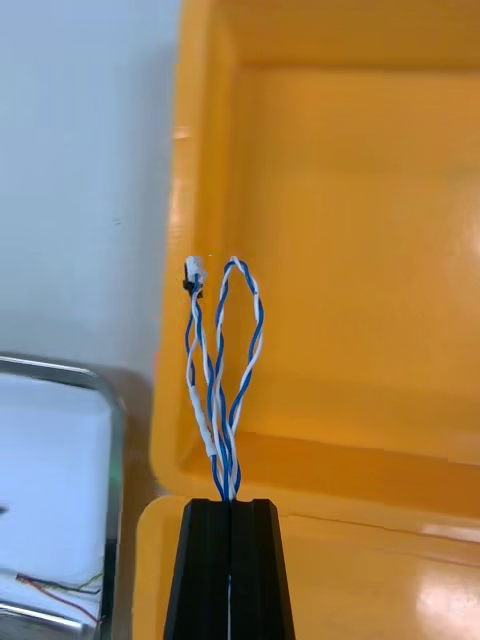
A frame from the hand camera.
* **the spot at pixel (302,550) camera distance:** 12 inches
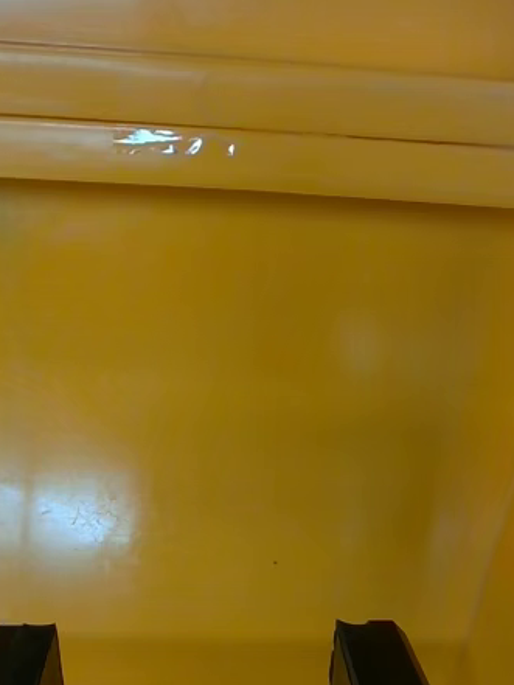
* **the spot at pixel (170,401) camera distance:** 10 inches
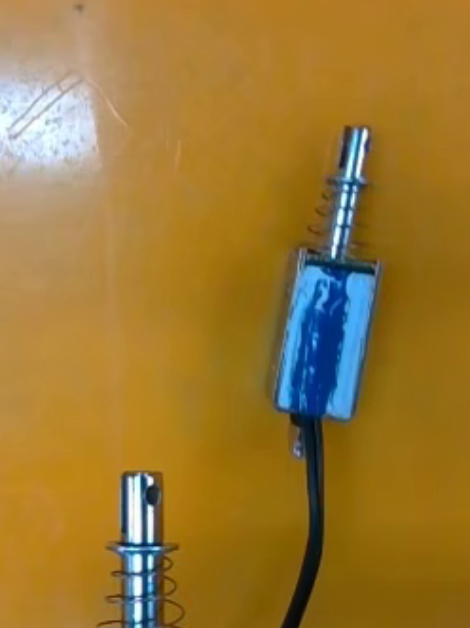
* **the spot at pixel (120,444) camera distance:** 6 inches
